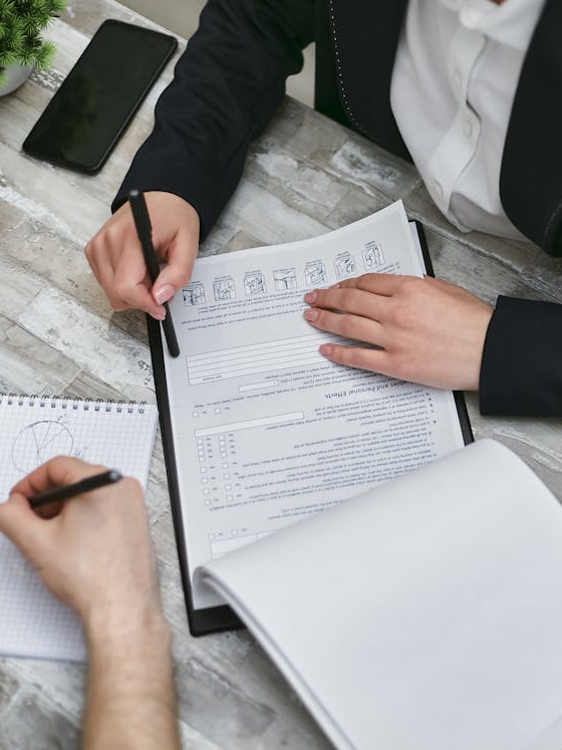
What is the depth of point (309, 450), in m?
0.928
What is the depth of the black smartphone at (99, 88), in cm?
112.6
